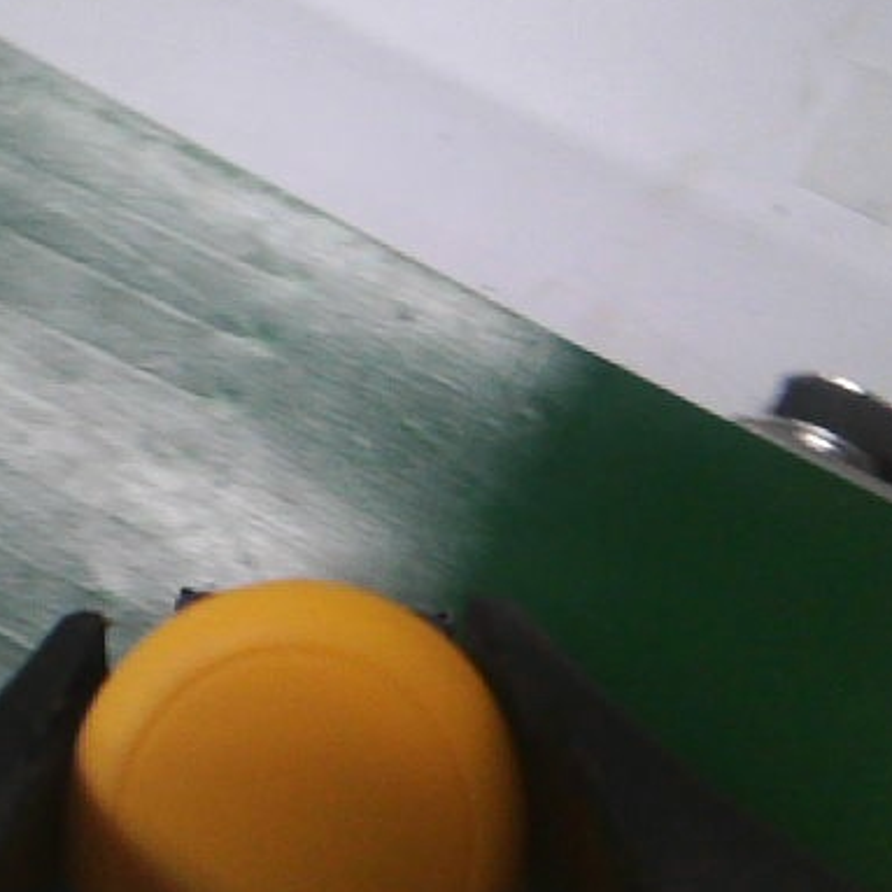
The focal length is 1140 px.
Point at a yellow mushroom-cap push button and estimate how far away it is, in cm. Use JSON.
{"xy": [296, 802], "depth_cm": 8.7}
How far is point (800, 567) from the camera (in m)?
0.22
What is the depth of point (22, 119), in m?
0.25
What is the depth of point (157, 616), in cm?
22.6
